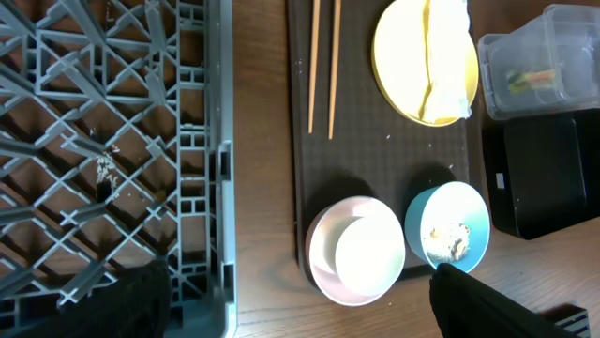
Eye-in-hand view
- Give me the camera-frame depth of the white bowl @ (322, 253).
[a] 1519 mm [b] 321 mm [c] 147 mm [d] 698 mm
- [b] 321 mm
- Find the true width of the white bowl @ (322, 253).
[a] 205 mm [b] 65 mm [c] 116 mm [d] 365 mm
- [c] 116 mm
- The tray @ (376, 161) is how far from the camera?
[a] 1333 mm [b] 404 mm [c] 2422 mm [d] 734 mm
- [b] 404 mm
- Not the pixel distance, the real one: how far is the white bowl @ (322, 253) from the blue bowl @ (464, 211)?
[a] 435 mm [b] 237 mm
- [b] 237 mm
